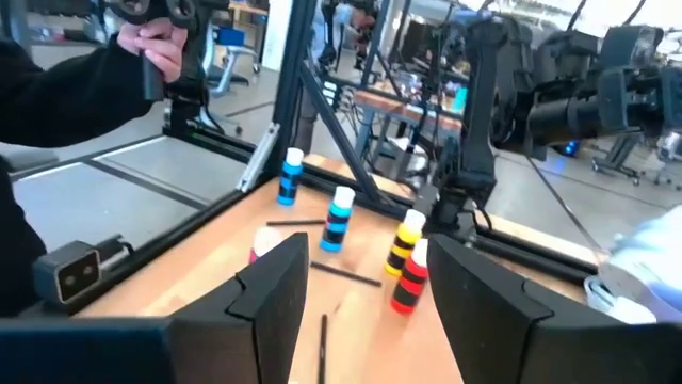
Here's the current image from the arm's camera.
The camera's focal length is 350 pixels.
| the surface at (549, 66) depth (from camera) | 0.43 m |
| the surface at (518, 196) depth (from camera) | 3.44 m |
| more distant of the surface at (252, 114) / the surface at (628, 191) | the surface at (628, 191) |
